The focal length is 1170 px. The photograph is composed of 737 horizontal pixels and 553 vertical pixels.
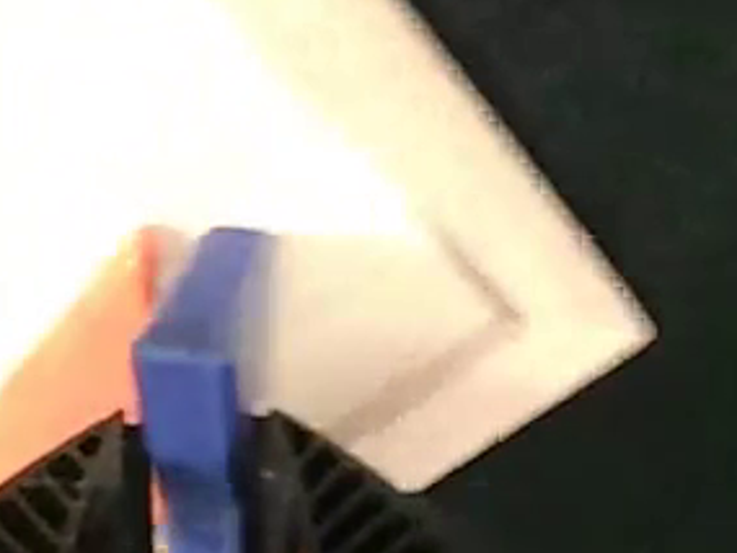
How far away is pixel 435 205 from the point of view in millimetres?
139

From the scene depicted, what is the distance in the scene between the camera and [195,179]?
137mm

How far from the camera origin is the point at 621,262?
0.148 meters

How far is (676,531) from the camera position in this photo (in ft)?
0.543

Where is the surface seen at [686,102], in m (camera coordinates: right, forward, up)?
(0.036, 0.141, 0.020)

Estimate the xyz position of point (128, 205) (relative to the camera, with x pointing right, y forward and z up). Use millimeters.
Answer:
(-28, 137, 8)

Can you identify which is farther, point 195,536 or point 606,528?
point 606,528

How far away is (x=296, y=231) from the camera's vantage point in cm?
14.0

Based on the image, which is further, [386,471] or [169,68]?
[386,471]

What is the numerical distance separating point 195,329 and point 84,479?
0.019m

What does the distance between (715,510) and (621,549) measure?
0.013 meters

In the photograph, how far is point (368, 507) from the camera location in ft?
0.372

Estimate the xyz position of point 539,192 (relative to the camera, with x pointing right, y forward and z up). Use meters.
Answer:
(0.019, 0.137, 0.010)

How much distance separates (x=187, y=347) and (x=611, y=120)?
0.058 meters

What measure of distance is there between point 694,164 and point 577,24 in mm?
23

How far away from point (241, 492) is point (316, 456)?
0.011 m

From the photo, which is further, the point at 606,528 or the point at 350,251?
the point at 606,528

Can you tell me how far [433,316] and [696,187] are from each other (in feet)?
0.113

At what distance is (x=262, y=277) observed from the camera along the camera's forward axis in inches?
5.35

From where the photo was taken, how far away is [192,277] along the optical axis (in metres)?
0.128

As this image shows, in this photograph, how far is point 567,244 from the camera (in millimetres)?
140
